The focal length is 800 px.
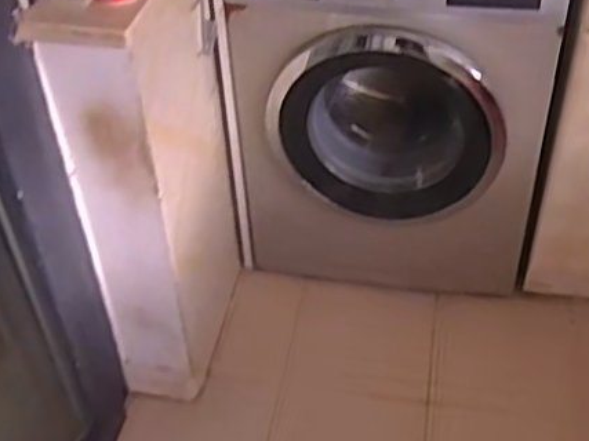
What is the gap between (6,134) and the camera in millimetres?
1060

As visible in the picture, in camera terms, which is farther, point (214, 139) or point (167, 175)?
point (214, 139)

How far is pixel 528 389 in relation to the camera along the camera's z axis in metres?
1.67

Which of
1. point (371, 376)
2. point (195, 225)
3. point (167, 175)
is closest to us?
point (167, 175)

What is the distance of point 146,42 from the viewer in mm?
1102

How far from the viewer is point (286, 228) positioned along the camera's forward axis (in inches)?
67.01

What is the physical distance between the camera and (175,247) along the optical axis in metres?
1.37

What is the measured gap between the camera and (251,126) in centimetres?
152.8

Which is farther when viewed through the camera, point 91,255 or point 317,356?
point 317,356

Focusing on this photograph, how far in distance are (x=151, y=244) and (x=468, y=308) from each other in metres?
0.72

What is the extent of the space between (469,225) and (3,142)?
0.91 m

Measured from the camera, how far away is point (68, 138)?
120.4 centimetres

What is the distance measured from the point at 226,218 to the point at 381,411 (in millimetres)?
485

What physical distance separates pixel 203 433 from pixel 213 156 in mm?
514

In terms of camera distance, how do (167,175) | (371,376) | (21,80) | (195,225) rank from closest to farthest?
1. (21,80)
2. (167,175)
3. (195,225)
4. (371,376)

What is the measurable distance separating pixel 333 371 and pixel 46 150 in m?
0.74

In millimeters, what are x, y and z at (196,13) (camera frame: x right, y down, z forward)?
(-156, -335, 1273)

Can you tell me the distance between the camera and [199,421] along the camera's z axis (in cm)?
155.1

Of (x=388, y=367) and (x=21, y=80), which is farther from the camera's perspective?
(x=388, y=367)

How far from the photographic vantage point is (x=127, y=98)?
1.13 m

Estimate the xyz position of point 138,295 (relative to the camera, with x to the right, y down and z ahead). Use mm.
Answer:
(-269, 128, 1434)

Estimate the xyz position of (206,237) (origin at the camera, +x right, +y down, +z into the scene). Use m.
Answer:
(-0.165, 0.030, 1.545)

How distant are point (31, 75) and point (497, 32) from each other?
724mm
